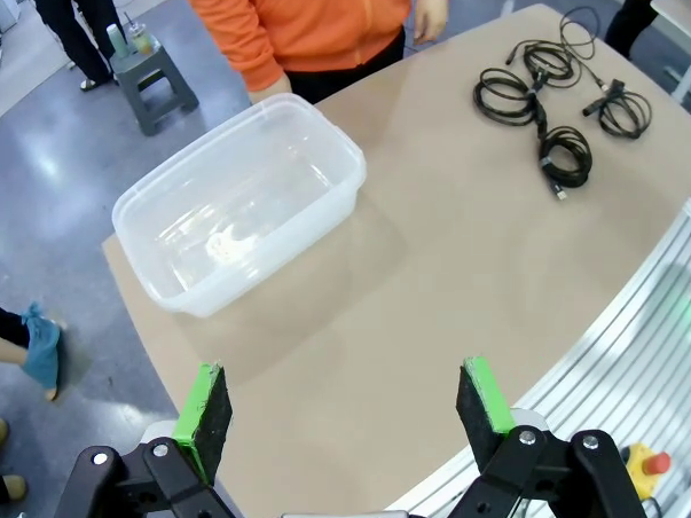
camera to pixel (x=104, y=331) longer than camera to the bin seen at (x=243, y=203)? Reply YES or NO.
YES
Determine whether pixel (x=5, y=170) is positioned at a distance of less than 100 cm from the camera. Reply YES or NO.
NO
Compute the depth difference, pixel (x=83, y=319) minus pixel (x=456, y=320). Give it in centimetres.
Pixel (x=83, y=319) is 98.5 cm farther back.
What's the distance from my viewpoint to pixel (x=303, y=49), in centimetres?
The depth is 71.7 cm.
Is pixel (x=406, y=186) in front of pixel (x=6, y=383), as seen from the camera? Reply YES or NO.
YES
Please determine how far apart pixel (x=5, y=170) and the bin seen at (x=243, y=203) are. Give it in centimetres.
~250.8 cm
